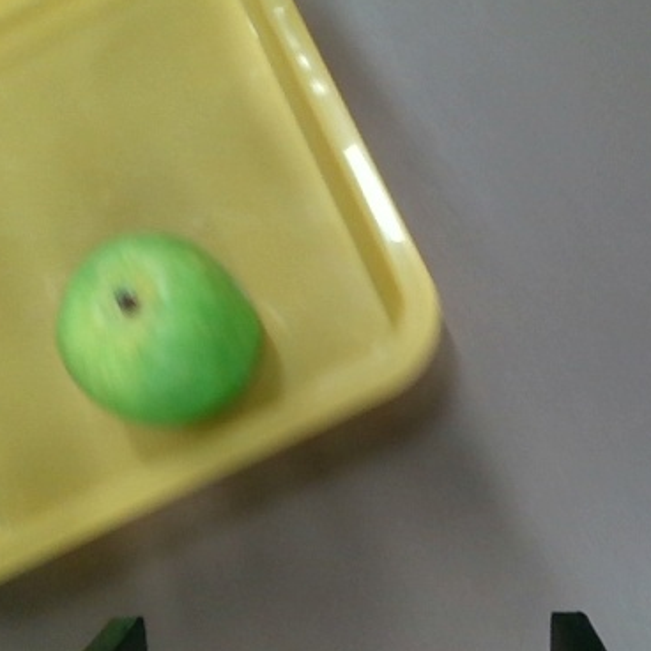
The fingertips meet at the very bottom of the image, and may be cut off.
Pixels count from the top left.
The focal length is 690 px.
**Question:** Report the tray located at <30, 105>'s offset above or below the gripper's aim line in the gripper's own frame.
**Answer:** Shift 18.4 cm up.

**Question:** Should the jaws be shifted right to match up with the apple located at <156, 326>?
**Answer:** No

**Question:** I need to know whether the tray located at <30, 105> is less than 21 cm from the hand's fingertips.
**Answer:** No

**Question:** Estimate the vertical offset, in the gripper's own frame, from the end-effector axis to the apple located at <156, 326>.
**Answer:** Estimate: 6.8 cm up.

